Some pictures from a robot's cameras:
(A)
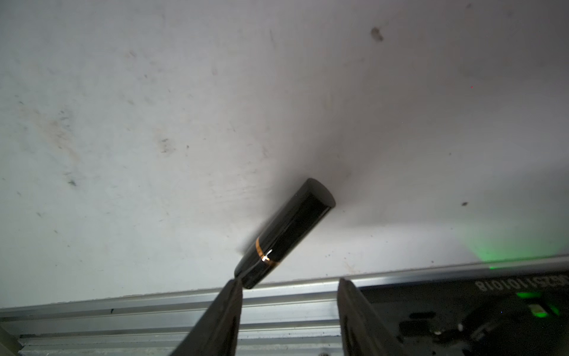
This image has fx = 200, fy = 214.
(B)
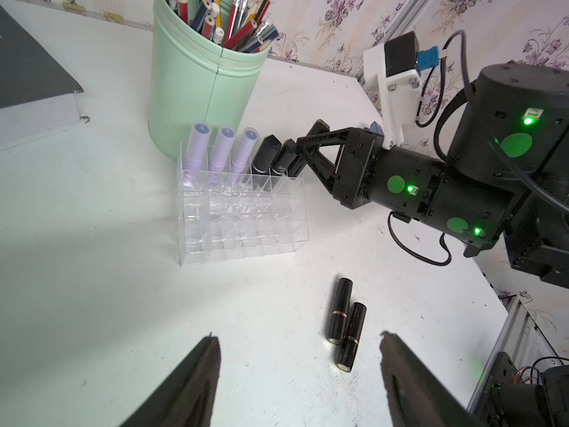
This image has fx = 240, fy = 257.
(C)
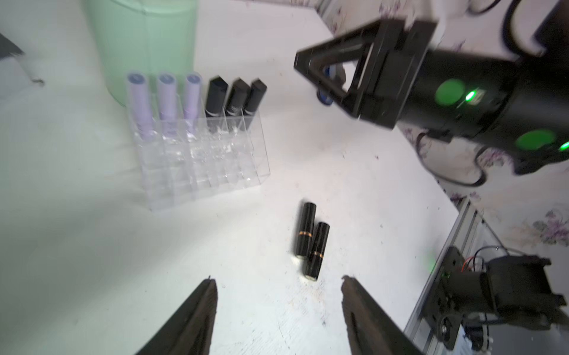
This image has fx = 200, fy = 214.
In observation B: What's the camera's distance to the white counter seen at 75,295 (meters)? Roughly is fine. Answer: It's roughly 0.22 m from the lens.
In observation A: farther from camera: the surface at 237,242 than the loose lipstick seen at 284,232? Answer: yes
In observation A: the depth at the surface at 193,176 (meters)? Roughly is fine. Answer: Depth: 0.12 m.
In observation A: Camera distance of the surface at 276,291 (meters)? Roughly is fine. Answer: The camera is 0.15 m from the surface at 276,291.
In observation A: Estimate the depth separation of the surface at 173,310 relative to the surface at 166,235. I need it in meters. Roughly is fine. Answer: 0.03 m more distance.
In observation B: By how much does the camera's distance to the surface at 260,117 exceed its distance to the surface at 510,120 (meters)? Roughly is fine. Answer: It's 0.30 m farther away.
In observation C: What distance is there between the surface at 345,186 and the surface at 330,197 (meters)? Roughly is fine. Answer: Roughly 0.05 m in a straight line.
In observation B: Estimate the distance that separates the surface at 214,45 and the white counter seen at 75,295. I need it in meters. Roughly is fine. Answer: Around 0.23 m.
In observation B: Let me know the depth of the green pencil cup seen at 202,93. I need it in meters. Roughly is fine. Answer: Roughly 0.23 m.
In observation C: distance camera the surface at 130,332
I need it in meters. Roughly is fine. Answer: Roughly 0.19 m from the viewpoint.
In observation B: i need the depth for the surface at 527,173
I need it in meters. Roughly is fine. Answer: The camera is 0.14 m from the surface at 527,173.
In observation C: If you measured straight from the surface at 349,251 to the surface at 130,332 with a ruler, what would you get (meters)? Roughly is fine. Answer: Straight line: 0.29 m.
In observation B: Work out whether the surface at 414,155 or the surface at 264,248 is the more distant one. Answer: I think the surface at 264,248.
